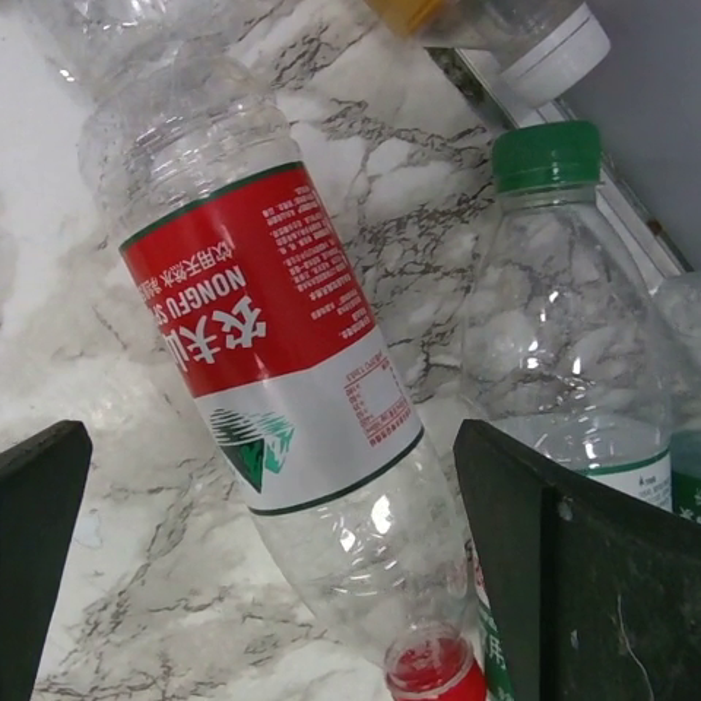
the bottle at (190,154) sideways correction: left by 23 millimeters
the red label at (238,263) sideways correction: left by 8 millimeters
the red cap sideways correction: right by 48 millimeters
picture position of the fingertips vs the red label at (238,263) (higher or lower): lower
